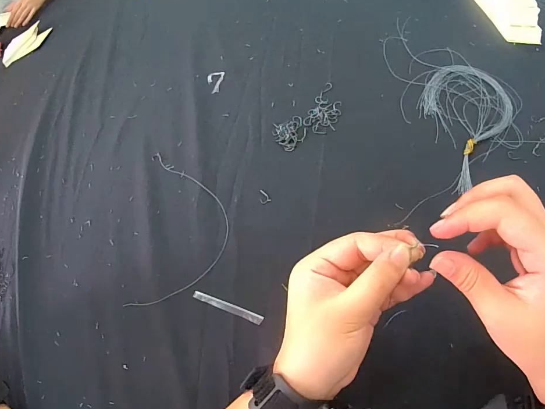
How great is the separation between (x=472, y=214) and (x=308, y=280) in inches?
4.45

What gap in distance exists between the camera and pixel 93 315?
1.148 feet

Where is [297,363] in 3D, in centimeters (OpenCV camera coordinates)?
(1.5, 10.2, 21.3)

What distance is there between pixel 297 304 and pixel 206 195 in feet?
0.62

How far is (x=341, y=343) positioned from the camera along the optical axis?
20.3 cm

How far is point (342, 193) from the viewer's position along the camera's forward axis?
34.9cm

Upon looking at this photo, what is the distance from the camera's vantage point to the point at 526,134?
0.34 m

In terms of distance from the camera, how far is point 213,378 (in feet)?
0.99

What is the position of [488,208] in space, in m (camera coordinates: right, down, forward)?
(0.121, 0.000, 0.174)

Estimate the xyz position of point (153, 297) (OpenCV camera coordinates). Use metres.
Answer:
(-0.123, 0.093, 0.343)

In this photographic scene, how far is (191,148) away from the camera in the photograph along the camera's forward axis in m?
0.41

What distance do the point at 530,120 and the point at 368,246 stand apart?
0.31 metres

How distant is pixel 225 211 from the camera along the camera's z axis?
0.37 metres

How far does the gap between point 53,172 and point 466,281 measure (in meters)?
0.52

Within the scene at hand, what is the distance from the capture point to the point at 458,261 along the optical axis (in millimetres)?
186

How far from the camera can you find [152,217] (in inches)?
15.08
